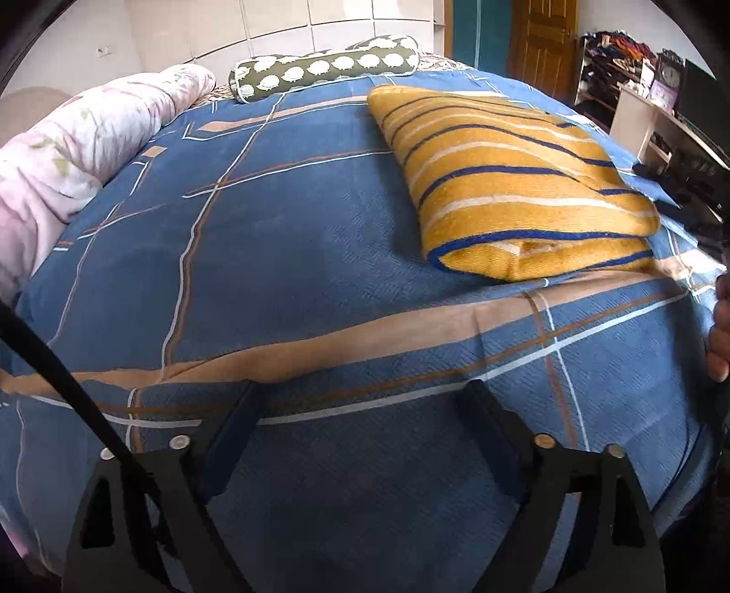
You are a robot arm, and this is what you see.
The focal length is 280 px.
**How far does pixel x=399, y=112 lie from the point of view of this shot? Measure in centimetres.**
20.2 cm.

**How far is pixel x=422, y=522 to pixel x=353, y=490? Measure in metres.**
0.030 m.

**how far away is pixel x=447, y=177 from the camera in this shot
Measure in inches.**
5.5 in.

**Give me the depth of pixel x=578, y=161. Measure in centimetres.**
14.7 cm.

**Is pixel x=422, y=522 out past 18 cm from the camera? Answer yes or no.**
No.

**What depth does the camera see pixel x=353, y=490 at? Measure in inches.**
3.6 in.

